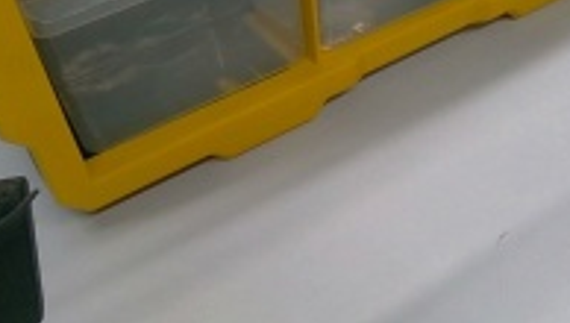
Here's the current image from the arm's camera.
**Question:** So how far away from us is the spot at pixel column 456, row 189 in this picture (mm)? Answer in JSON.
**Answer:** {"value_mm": 275}

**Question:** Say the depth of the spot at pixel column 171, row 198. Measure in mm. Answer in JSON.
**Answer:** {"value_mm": 287}

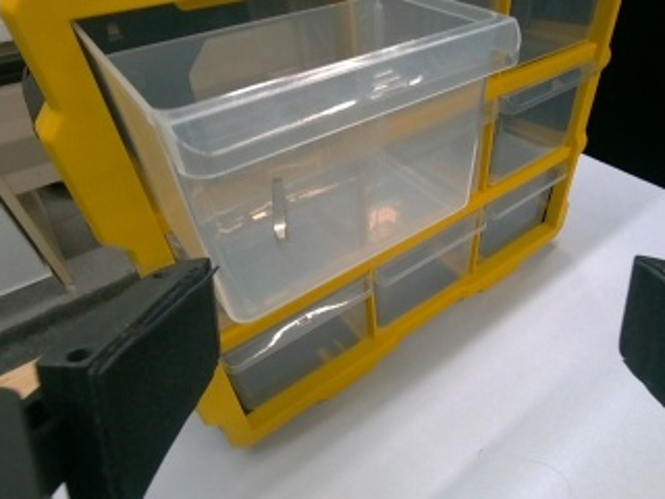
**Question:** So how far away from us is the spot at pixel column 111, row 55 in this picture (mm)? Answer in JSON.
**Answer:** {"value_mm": 169}

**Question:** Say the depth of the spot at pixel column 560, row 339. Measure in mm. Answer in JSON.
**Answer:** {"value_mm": 387}

